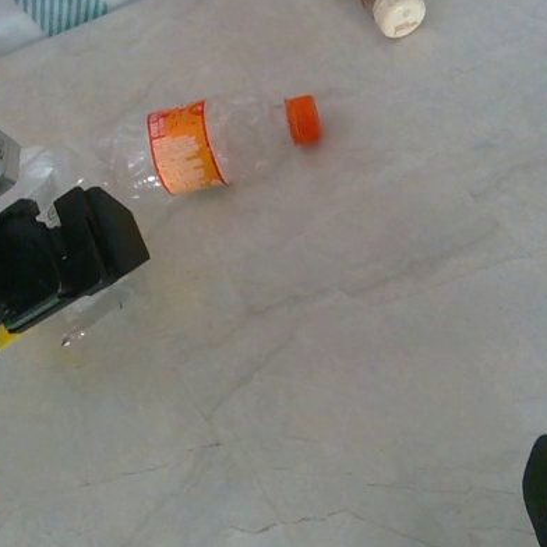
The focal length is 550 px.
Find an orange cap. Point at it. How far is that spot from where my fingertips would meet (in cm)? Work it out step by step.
Where the fingertips would meet: pixel (253, 468), depth ≈ 9.3 cm
Orange cap: pixel (302, 112), depth ≈ 35.4 cm
Forward = object depth - fingertip depth = 35.4 - 9.3 = 26.1 cm
Right of the fingertips ≈ 3.6 cm
Down from the fingertips ≈ -13.1 cm
Distance = √(forward² + right² + down²) = √(26.1² + 3.6² + (-13.1)²) = 29.4 cm
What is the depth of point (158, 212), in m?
0.416
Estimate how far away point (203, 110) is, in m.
0.362
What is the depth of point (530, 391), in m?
0.262
